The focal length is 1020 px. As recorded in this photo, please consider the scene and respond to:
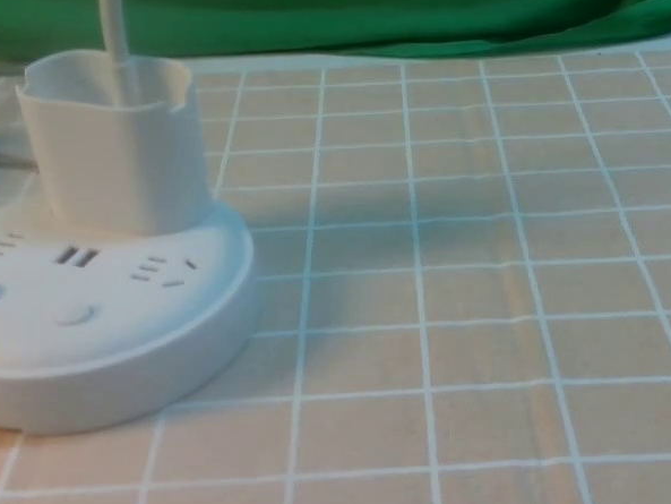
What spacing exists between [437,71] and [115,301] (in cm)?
29.6

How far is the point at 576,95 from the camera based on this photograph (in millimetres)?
571

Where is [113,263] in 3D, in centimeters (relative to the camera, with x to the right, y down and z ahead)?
(-8.5, 0.4, 40.2)

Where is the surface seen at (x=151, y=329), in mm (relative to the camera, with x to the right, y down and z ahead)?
(-65, 27, 370)

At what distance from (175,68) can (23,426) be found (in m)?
0.147

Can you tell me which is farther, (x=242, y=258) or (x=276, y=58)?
(x=276, y=58)

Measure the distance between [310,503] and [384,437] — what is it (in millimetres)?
37

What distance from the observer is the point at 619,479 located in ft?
1.085

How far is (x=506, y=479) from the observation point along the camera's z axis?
33.5 centimetres

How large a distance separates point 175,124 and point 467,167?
0.564 feet

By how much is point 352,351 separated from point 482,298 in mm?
62

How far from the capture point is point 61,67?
1.387 ft

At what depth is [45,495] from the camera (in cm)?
34.6

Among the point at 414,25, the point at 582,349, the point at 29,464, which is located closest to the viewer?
the point at 29,464

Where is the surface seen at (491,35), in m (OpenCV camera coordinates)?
(0.098, -0.136, 0.637)

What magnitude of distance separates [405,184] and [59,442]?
0.695ft

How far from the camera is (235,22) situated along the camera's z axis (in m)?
0.642

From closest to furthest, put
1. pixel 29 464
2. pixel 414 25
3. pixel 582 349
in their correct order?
1. pixel 29 464
2. pixel 582 349
3. pixel 414 25

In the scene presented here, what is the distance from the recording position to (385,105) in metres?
0.574

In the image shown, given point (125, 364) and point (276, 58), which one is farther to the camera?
point (276, 58)

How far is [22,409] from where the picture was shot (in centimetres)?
36.3

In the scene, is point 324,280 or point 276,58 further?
point 276,58

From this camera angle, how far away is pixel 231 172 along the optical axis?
0.521 meters
